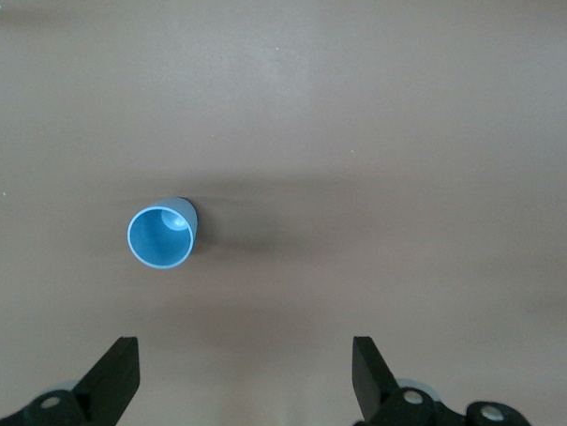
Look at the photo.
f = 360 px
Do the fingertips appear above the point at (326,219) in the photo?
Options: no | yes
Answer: no
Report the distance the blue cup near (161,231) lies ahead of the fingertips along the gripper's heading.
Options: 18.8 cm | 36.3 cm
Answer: 36.3 cm
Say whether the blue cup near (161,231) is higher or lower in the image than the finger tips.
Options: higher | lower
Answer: higher
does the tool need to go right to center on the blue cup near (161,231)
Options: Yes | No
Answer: No
